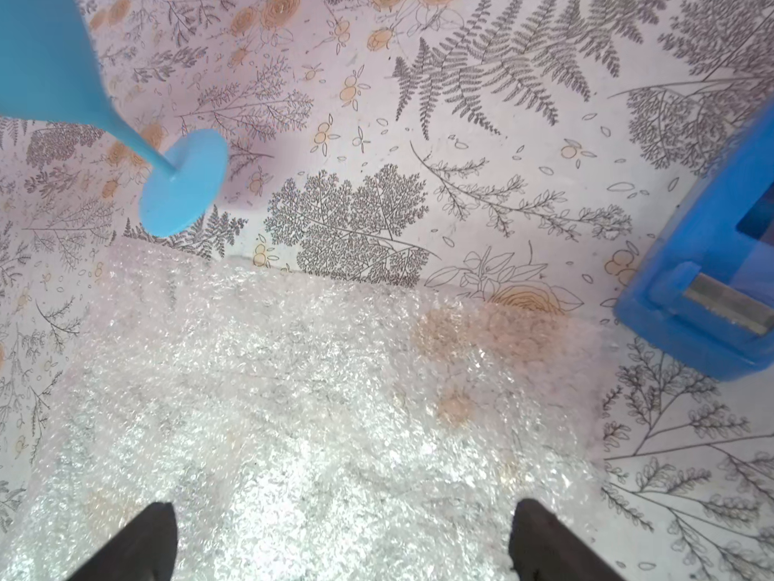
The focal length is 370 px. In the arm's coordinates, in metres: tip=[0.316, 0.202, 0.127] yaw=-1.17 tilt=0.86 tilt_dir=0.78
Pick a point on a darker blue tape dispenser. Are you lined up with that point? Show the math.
Darker blue tape dispenser: pixel (765, 218)
Going straight down, the gripper lands at: (428, 487)
Error right in the picture ≈ 0.140 m
Error up in the picture ≈ 0.098 m
Picture right, in the arm's axes = (cos(yaw), sin(yaw)) = (cos(-1.17), sin(-1.17)) = (0.390, -0.921)
Picture up, in the arm's axes = (-sin(yaw), cos(yaw)) = (0.921, 0.390)
Move = error right · picture right + error up · picture up = 0.140 · (0.390, -0.921) + 0.098 · (0.921, 0.390) = (0.145, -0.091) m
New position = tip + move = (0.316, 0.202) + (0.145, -0.091) = (0.461, 0.111) m
Length of the move = √(0.145² + (-0.091)²) = 0.171 m
Lined up (within 0.02 m)? 0.171 ≥ 0.02, so no
